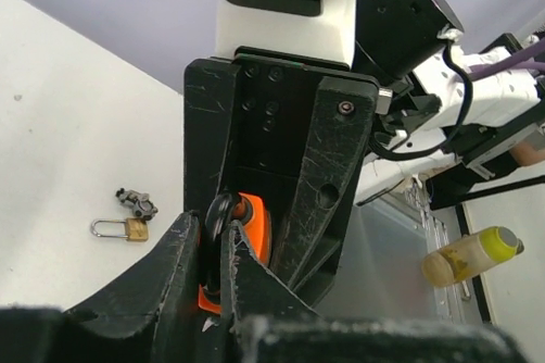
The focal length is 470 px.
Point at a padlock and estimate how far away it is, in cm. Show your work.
Location: (136, 226)
Endpoints: (90, 229), (147, 229)
Span in pixels = 147 - 90 = 57 px
True span ~ 7.2 cm
Distance = focal length * true span / span in pixels = 470 * 7.2 / 57 = 59.4 cm
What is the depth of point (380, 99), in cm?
18.6
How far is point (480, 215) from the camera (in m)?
2.816
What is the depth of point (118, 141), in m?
0.687
